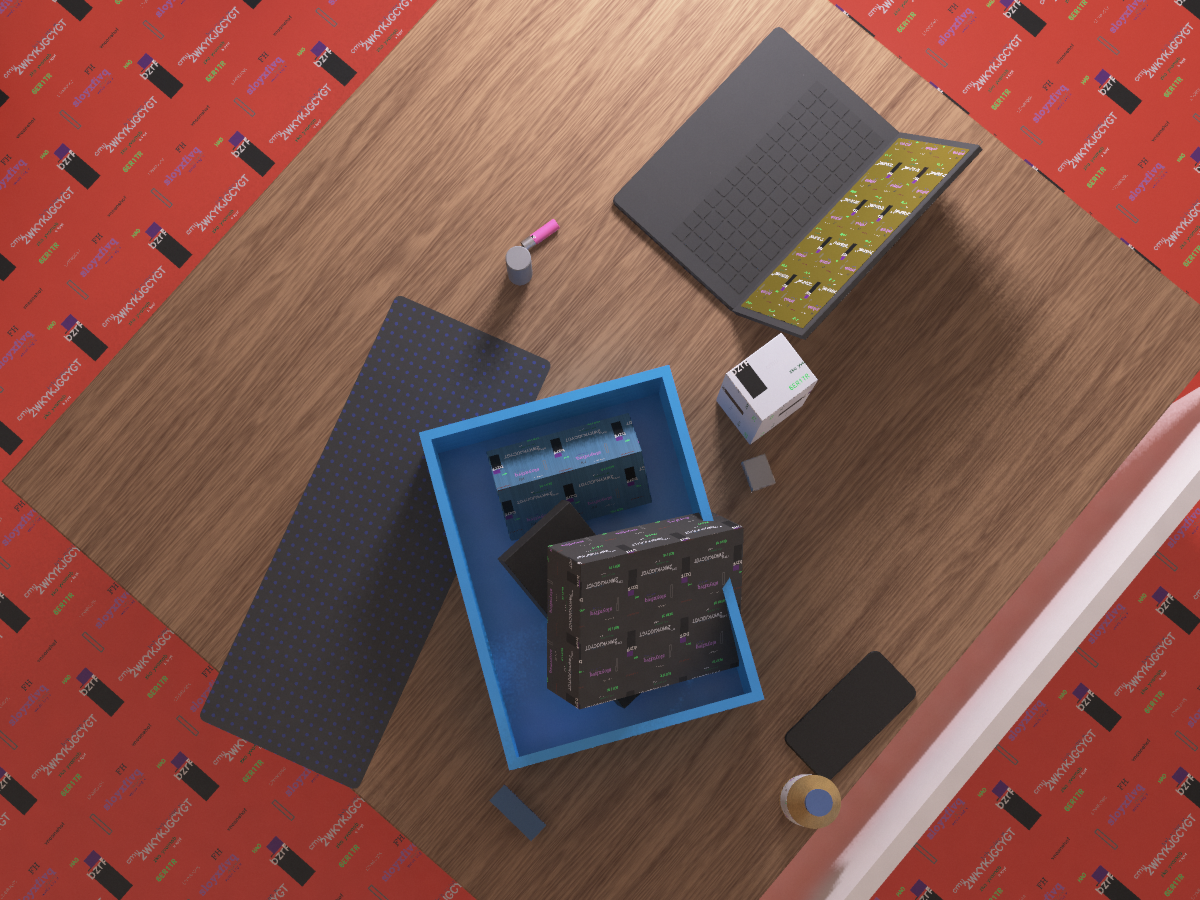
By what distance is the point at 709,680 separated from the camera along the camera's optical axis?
2.613m

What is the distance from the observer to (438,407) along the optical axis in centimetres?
266.0

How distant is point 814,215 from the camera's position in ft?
8.808

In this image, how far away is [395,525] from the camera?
2.640m

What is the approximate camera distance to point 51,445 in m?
2.651

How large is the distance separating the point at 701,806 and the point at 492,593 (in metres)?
0.353

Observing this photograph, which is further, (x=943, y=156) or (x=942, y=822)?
(x=942, y=822)

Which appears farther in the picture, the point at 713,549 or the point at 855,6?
the point at 855,6

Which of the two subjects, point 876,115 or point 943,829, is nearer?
point 876,115

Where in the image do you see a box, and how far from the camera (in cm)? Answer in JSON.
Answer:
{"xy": [641, 608], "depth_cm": 245.2}

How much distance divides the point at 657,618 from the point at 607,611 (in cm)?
7.2

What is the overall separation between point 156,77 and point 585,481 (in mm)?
1393

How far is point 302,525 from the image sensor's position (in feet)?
8.658

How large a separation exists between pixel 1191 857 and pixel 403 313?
1583mm

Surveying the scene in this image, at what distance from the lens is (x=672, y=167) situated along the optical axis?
269.2 centimetres

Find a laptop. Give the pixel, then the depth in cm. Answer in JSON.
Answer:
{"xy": [786, 188], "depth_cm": 268.8}

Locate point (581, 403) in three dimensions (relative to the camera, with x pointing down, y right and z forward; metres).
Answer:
(-0.055, -0.022, 2.576)

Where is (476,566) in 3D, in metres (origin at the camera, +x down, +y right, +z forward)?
(0.139, -0.148, 2.631)

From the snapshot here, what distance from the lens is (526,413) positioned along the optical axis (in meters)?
2.538
